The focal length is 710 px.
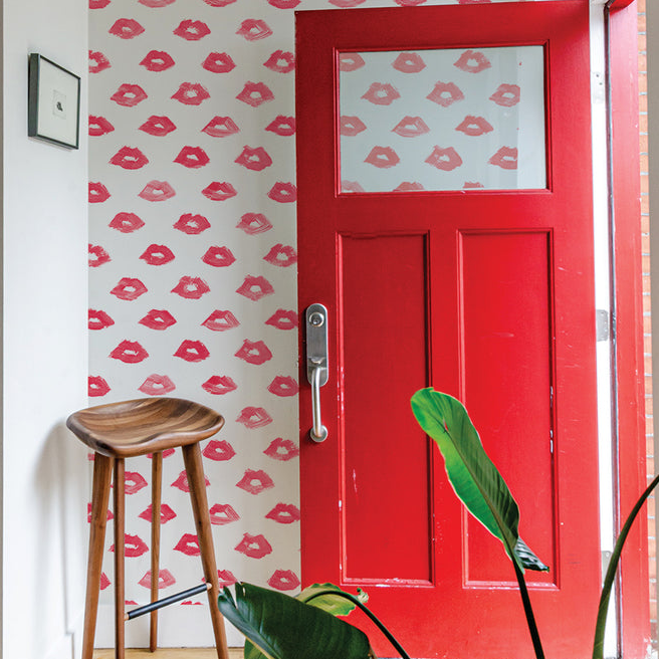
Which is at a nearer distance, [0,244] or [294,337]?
[0,244]

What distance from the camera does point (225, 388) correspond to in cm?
242

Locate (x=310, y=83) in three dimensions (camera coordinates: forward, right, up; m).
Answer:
(2.25, -0.06, 0.77)

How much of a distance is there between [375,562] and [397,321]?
77 centimetres

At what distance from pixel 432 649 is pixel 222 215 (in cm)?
156

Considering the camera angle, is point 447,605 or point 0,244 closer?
point 0,244

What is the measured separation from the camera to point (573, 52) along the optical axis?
2.16 metres

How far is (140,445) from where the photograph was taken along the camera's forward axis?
190cm

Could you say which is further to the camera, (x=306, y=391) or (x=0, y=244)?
(x=306, y=391)

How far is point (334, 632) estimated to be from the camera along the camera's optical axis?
0.96 m

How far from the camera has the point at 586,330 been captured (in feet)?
7.19

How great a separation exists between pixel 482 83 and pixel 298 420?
48.7 inches

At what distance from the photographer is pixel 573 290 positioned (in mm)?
2194

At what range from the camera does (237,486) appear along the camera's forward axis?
242 cm

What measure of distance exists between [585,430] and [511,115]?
1013 millimetres

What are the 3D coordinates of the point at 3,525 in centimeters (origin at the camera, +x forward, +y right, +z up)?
(189, -86, -52)

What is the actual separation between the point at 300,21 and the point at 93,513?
1628 millimetres

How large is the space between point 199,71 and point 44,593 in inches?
67.8

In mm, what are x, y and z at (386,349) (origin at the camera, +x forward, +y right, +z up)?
(2289, 183, -63)

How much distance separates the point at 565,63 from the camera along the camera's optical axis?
2165mm

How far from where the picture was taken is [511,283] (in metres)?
2.23
